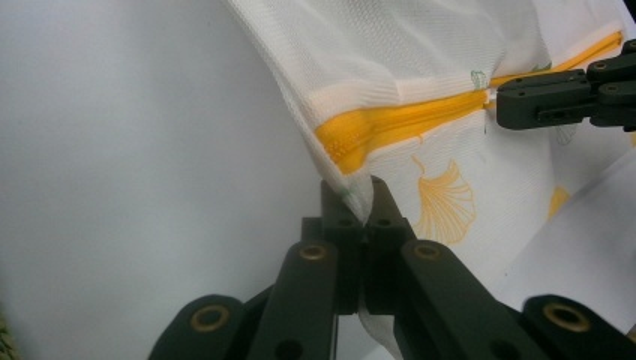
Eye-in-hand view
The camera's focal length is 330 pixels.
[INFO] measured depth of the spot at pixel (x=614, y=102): 153 mm
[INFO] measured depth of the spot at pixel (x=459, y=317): 53 mm
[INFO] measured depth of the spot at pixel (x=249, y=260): 144 mm
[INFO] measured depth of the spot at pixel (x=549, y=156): 234 mm
